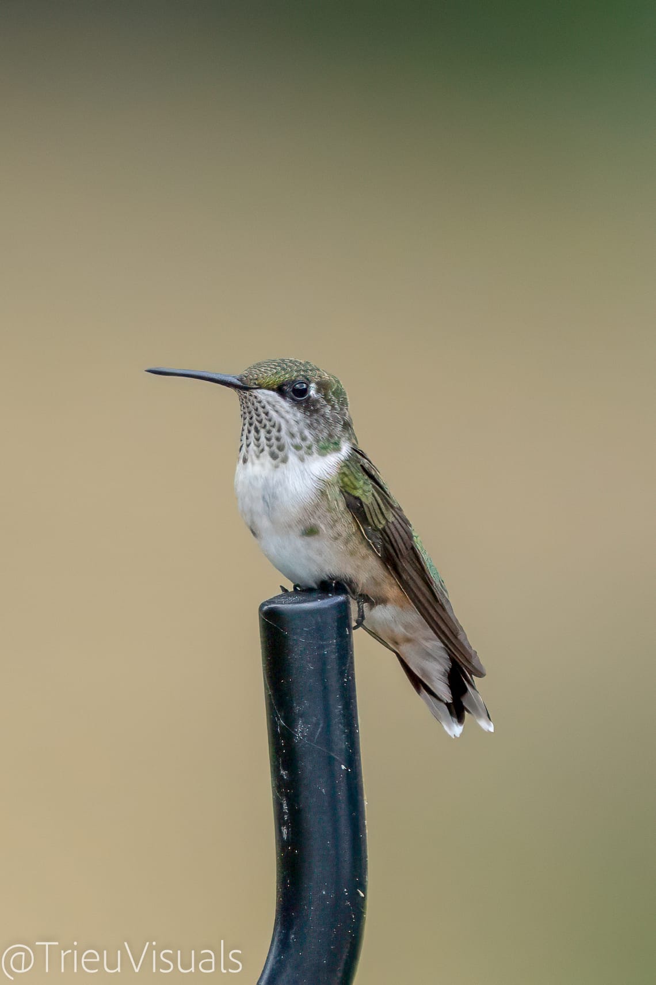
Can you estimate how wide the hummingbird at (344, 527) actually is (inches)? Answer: 0.9
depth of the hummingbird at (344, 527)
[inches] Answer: 9.7
